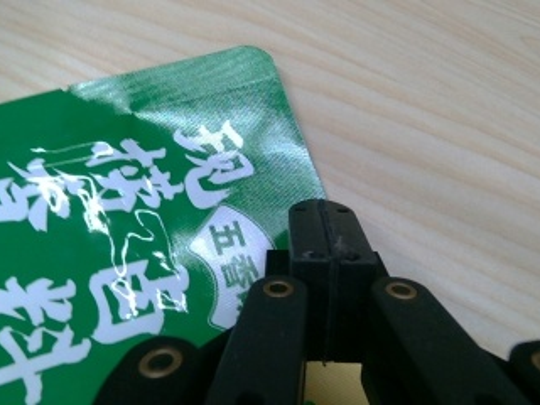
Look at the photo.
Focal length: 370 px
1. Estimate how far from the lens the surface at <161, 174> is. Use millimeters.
Approx. 125 millimeters
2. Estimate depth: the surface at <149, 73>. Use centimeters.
Approx. 13.5 centimeters
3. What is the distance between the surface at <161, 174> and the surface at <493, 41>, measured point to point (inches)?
Approx. 5.9 inches
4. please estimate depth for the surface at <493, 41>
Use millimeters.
Approx. 155 millimeters
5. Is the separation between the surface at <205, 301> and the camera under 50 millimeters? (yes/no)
No
